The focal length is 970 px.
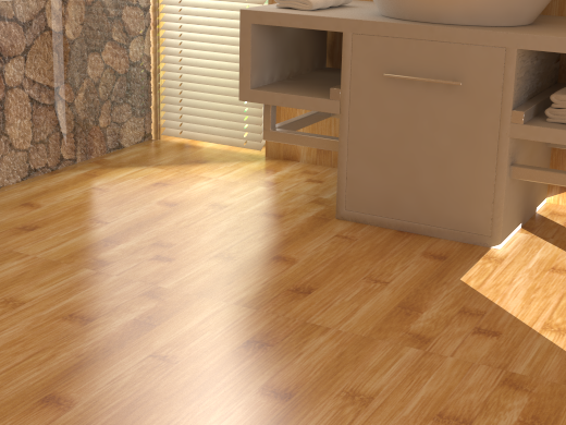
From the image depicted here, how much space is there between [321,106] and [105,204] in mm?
702

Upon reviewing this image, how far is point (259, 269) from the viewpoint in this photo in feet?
7.77

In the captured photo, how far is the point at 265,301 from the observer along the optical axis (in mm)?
2184

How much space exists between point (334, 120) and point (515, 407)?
5.40ft

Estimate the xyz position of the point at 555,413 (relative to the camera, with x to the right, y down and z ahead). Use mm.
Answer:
(487, 358, 1729)

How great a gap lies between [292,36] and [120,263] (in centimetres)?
97

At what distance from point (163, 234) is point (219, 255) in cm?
22

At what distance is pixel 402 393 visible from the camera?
1.79 meters

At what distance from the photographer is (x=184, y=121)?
3527mm

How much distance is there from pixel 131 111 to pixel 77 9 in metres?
0.46

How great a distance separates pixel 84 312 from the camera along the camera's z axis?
6.92ft

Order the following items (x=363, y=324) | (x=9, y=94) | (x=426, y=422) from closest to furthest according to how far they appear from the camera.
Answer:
(x=426, y=422) < (x=363, y=324) < (x=9, y=94)

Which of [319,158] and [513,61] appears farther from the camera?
[319,158]

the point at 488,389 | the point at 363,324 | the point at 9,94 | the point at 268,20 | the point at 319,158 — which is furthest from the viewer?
the point at 319,158

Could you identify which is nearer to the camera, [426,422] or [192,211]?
[426,422]

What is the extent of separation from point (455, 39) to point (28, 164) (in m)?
1.39

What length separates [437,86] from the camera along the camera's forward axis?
2.51 m

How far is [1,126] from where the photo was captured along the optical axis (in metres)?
2.89

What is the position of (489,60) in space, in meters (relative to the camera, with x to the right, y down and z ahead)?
(0.52, -0.39, 2.42)

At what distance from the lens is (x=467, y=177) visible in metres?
2.53

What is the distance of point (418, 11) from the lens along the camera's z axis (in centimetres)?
252

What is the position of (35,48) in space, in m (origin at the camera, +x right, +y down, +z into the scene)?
(-0.75, -0.50, 2.95)

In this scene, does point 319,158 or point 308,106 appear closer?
point 308,106
